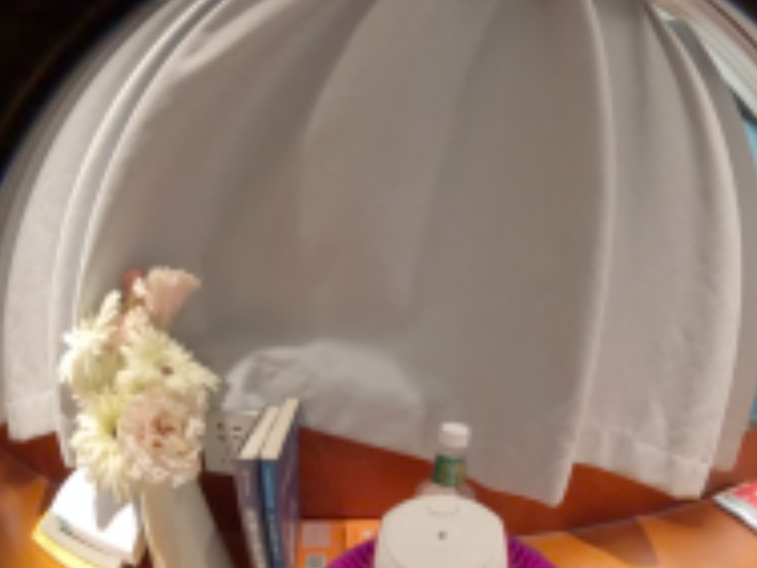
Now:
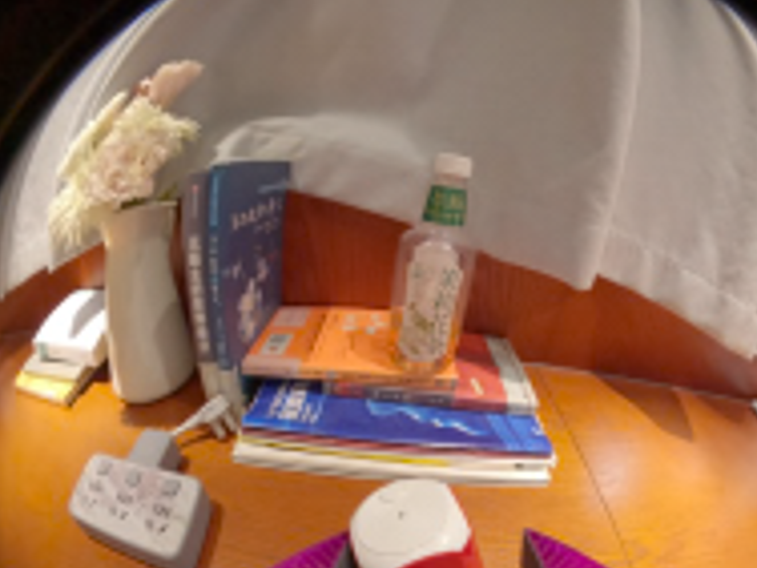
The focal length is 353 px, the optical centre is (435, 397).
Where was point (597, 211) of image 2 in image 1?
[566, 448]
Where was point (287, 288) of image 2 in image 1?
[306, 505]
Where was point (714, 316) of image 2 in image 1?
[664, 475]
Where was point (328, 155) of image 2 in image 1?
[334, 396]
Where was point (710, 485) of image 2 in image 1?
out of view
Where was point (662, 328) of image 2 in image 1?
[622, 479]
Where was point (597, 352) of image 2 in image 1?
[569, 515]
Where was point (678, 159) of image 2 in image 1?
[631, 341]
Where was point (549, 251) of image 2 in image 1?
[529, 481]
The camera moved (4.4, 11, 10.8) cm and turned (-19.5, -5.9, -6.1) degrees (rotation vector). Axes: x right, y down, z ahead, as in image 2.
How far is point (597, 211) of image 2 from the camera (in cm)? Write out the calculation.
In image 1: (566, 448)
Lens distortion: too large to triangulate
Depth by eye: about 25.1 cm
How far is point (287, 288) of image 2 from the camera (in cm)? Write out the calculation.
In image 1: (306, 505)
Lens distortion: too large to triangulate
Depth by eye: about 41.0 cm
